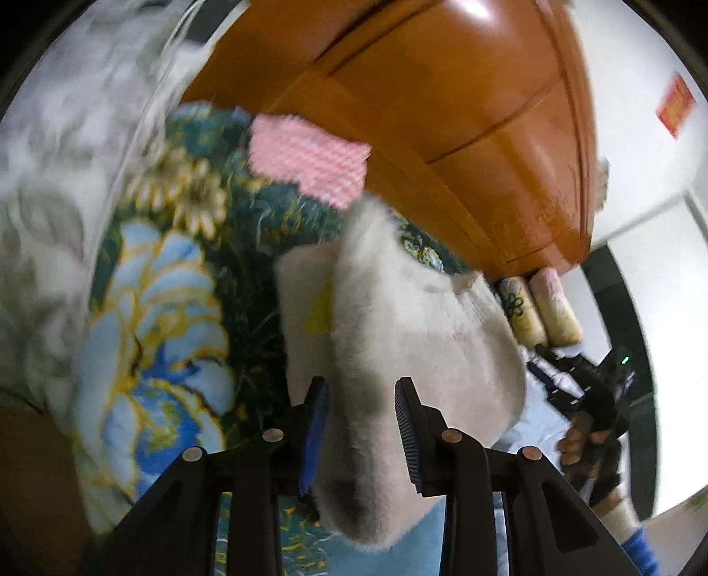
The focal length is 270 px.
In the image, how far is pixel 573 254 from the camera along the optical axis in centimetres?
98.8

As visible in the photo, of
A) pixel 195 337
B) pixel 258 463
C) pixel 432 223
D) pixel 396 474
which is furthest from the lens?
pixel 432 223

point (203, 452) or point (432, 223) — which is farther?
point (432, 223)

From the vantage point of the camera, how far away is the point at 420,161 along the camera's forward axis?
0.425 m

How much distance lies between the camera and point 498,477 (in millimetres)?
62

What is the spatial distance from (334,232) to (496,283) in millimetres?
955

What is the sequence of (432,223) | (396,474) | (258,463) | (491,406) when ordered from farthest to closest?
(432,223)
(491,406)
(396,474)
(258,463)

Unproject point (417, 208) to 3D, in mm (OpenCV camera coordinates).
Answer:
(128, -221, 544)

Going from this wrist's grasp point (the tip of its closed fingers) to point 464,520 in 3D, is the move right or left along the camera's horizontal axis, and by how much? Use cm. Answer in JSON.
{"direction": "right", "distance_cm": 2.4}

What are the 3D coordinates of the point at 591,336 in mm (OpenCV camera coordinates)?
(1484, 161, 1246)

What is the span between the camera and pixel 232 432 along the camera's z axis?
0.159 metres

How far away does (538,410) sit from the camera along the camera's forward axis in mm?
588

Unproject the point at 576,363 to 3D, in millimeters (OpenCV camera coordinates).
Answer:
(270, 64, 250)

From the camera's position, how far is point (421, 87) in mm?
283

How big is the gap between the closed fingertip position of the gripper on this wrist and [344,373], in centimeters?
1.1

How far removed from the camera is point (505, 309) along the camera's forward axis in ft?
3.350

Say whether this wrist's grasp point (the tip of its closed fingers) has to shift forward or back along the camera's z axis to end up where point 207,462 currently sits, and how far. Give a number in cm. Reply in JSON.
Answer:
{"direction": "back", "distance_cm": 6.8}

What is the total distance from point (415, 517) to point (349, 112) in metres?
0.457

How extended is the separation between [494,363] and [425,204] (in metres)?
0.385

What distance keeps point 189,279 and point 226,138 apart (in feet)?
0.608

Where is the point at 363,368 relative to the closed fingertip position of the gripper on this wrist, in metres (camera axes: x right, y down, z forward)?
(0.003, -0.005, 0.009)

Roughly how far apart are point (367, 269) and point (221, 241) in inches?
5.22

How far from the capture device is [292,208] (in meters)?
0.283

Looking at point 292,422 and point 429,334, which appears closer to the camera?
point 292,422

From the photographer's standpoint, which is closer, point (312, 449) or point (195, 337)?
point (312, 449)

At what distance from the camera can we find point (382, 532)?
109 millimetres

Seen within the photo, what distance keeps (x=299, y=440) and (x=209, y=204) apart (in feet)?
0.703
